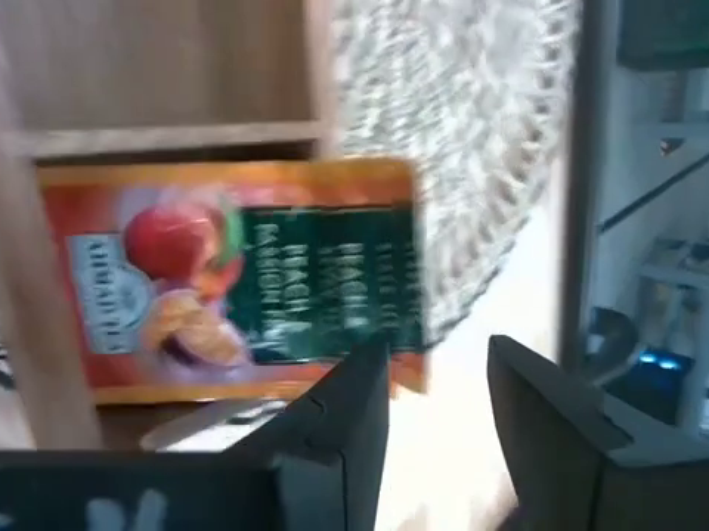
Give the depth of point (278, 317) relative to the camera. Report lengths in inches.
Close to 5.0 inches.
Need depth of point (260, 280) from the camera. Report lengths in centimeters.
12.3 centimeters.
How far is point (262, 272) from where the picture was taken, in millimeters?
Around 122 millimeters.
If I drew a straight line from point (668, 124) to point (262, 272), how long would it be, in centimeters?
Roughly 336.3 centimeters in a straight line.
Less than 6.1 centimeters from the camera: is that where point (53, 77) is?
no
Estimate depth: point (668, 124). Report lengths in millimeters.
I'd estimate 2747 millimeters.
